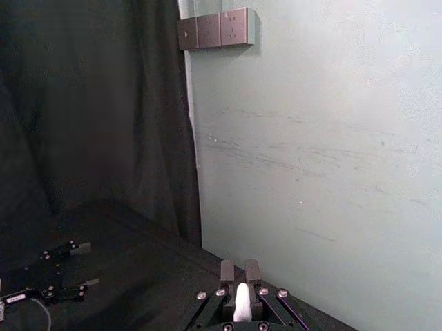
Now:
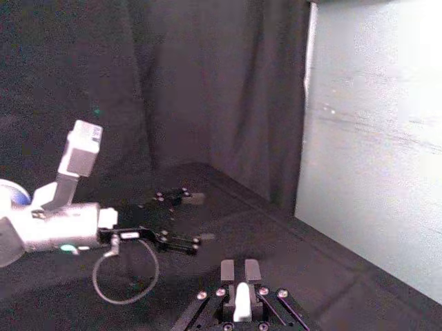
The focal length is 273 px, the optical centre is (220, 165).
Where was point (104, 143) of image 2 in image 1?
out of view
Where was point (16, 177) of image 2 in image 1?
out of view
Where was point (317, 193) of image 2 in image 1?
[215, 209]
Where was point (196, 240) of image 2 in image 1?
[82, 287]
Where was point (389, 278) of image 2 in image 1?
hidden
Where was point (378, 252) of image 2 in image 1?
[266, 252]
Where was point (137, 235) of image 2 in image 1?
[24, 296]
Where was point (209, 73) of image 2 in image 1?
[99, 115]
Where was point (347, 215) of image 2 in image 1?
[240, 225]
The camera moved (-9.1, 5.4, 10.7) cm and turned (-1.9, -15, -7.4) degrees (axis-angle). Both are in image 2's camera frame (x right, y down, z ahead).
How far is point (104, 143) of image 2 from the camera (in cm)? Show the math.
Same point in image 1: out of view, so can't triangulate
Depth by eye ≈ 75.4 cm
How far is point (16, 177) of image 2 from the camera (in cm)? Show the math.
Same point in image 1: out of view, so can't triangulate
Depth by eye ≈ 69.8 cm
